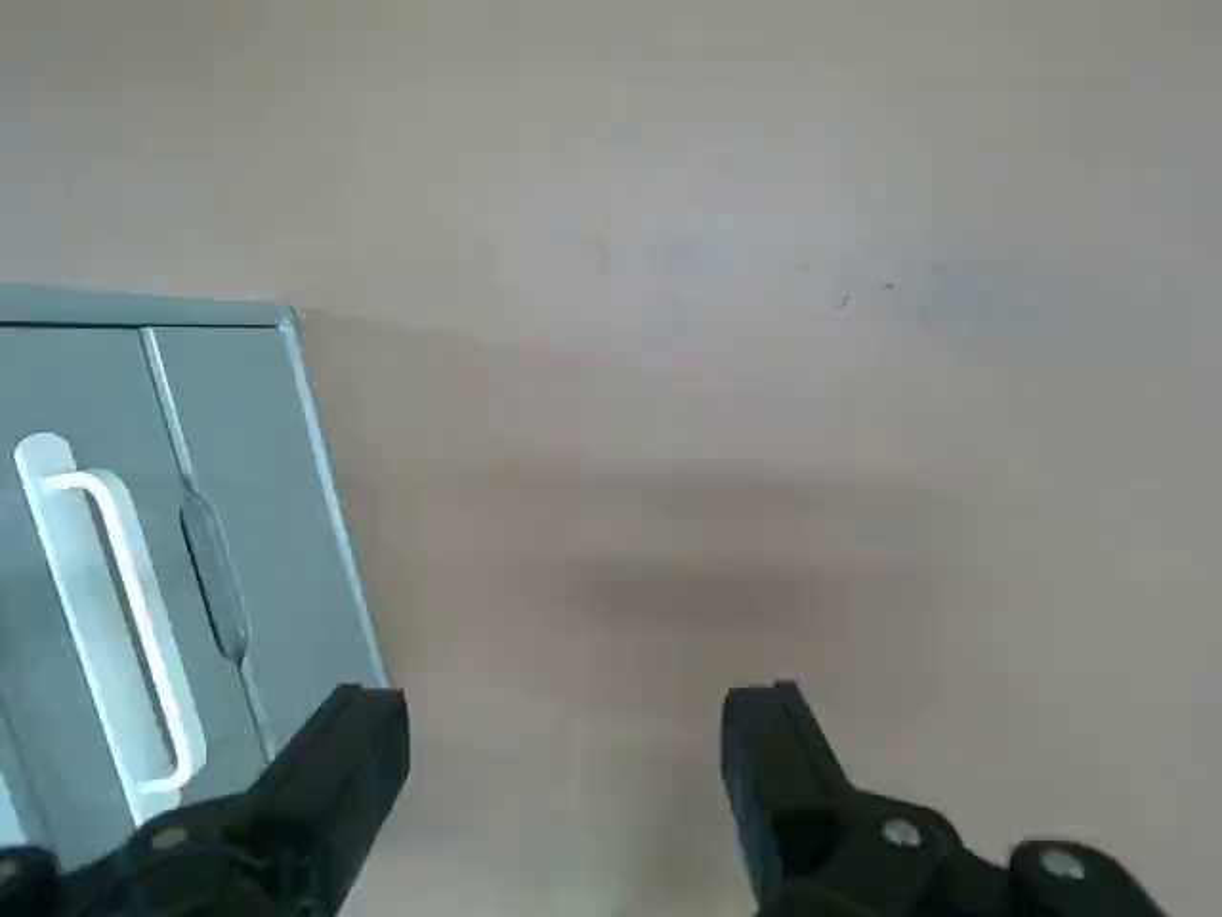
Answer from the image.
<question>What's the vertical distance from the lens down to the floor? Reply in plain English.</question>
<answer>The camera is at 574mm.</answer>
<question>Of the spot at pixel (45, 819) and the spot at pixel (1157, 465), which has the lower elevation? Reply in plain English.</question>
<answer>It's the spot at pixel (1157, 465).</answer>
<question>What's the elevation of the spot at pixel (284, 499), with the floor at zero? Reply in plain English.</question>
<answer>Its height is 72mm.</answer>
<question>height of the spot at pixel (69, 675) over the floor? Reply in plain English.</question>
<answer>Its height is 277mm.</answer>
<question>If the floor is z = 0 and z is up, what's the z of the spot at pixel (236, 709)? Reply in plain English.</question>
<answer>It's 178mm up.</answer>
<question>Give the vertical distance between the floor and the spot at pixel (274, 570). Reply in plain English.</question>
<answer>It's 105mm up.</answer>
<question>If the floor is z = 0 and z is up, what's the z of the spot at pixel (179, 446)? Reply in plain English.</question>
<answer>It's 159mm up.</answer>
